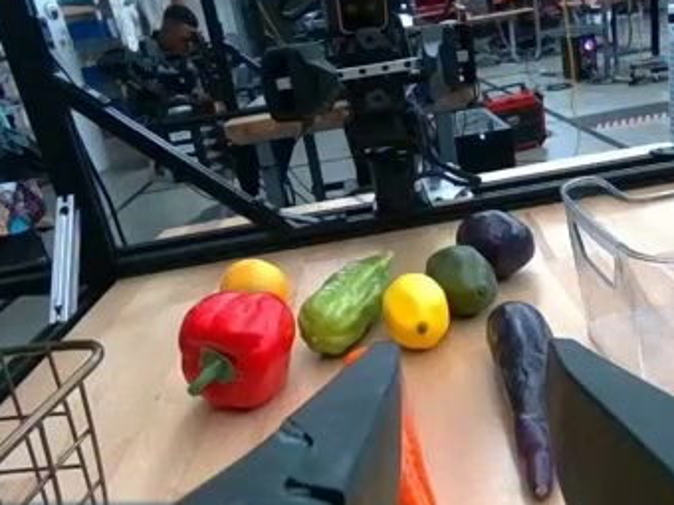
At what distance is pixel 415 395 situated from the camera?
42.2cm

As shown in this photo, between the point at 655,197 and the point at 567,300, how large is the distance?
10.09 inches

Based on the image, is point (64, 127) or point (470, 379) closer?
point (470, 379)

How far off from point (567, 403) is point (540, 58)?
514.2cm

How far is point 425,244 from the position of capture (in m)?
0.695

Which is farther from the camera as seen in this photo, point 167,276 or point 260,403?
point 167,276

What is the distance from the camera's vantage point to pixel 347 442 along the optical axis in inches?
2.75

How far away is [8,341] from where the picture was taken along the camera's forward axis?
0.731 m

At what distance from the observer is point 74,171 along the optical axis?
77.7cm

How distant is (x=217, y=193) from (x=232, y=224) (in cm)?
8.9

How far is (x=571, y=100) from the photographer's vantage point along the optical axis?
4444mm

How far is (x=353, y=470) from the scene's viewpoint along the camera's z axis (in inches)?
2.55

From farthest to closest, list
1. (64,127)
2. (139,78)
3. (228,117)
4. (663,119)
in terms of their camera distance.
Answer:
(663,119), (139,78), (228,117), (64,127)

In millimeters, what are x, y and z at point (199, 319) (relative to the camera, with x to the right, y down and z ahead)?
(-89, 45, 435)

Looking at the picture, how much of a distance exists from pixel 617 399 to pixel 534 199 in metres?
0.689

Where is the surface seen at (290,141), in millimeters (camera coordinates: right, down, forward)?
(-153, -378, 2244)

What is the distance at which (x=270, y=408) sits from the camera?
0.446m

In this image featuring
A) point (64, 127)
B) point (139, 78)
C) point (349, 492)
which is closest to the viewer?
point (349, 492)

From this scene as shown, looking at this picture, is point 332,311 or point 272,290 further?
point 272,290

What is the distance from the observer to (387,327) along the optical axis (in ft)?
1.714

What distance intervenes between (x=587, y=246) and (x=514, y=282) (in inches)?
5.73

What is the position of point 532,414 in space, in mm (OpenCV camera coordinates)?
(106, 88, 337)

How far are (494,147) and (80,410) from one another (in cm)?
216.2
